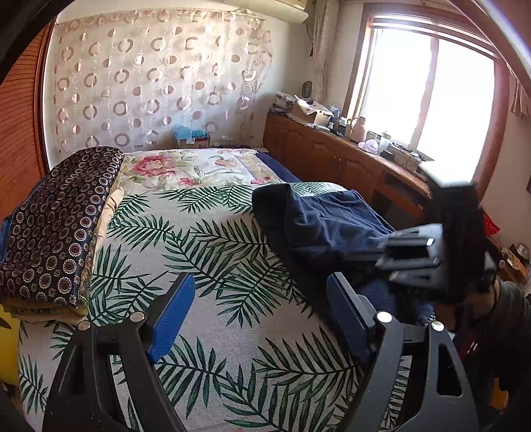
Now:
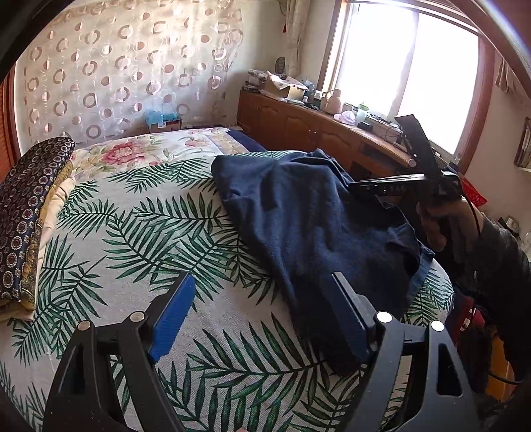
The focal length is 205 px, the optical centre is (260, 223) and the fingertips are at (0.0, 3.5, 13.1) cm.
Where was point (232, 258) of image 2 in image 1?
[286, 280]
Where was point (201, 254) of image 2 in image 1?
[260, 275]
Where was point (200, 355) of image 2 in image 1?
[263, 359]
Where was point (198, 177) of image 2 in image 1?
[247, 204]
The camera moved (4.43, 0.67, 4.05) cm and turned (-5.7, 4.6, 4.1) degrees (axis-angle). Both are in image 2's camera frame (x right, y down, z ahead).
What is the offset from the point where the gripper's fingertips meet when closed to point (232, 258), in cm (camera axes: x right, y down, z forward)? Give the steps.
Same point in image 1: (286, 280)
Lens distortion: small
Without the rotation = (286, 280) rotated by (5.7, -4.6, -4.1) degrees = (272, 257)
Shift in x = 272 - 232 = 40 px
Pixels from centre = 272 - 260 = 12 px
Depth = (focal length · move right - pixels from centre · move ahead) / shift = (205 · 4.43 - 12 · 4.05) / 40 = (908.15 - 48.6) / 40 = 859.55 / 40 = 21.5 cm
Right of the camera = (x - centre x) · depth / focal length = (232 - 260) · 21.5 / 205 = -2.9 cm
Down from the camera = (y - centre y) · depth / focal length = (258 - 223) · 21.5 / 205 = 3.7 cm
From the fingertips = (right, down, depth) - fingertips = (-2.9, 3.7, 21.5) - (0.0, 3.5, 13.1) = (-2.9, 0.2, 8.4) cm
Would closing now pinch that exact spot? no
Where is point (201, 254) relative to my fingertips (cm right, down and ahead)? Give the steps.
Same point in image 1: (260, 275)
Lens distortion: small
Without the rotation = (260, 275) rotated by (5.7, -4.6, -4.1) degrees = (247, 254)
Shift in x = 247 - 201 = 46 px
Pixels from centre = 247 - 260 = -13 px
Depth = (focal length · move right - pixels from centre · move ahead) / shift = (205 · 4.43 - (-13) · 4.05) / 46 = (908.15 - (-52.65)) / 46 = 960.8 / 46 = 20.9 cm
Right of the camera ≈ -6.2 cm
Down from the camera ≈ 3.3 cm
From the fingertips = (right, down, depth) - fingertips = (-6.2, 3.3, 20.9) - (0.0, 3.5, 13.1) = (-6.2, -0.2, 7.8) cm
Would closing now pinch that exact spot? no
